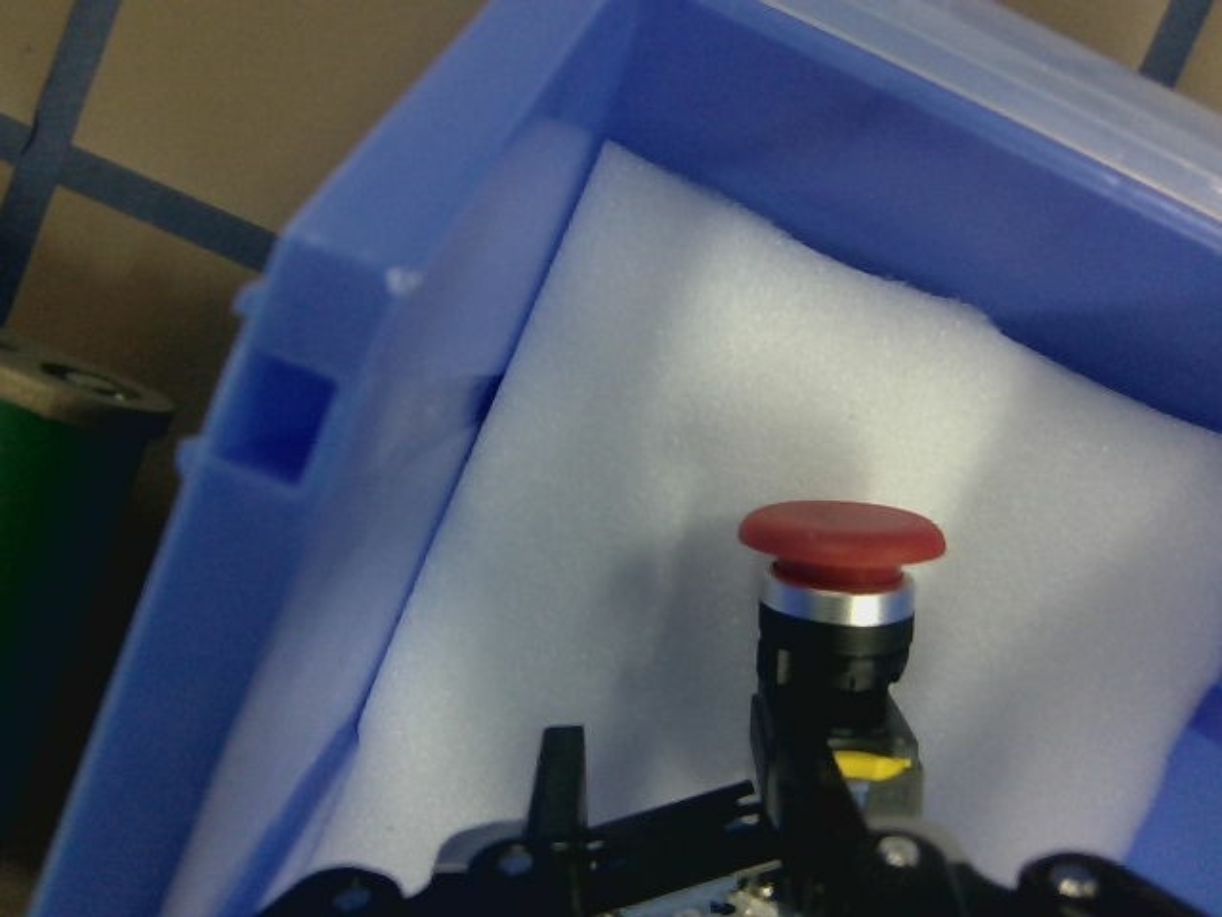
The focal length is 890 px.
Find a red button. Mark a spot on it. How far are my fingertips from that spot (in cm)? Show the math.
Where the fingertips would meet: at (680, 778), depth ≈ 16.0 cm
Red button: at (842, 572), depth ≈ 16.3 cm
Ahead = object depth - fingertip depth = 16.3 - 16.0 = 0.3 cm
Right of the fingertips ≈ 3.0 cm
Down from the fingertips ≈ -3.7 cm
Distance = √(ahead² + right² + down²) = √(0.3² + 3.0² + (-3.7)²) = 4.8 cm
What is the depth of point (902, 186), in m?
0.168
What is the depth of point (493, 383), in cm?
18.1
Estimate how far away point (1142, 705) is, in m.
0.203
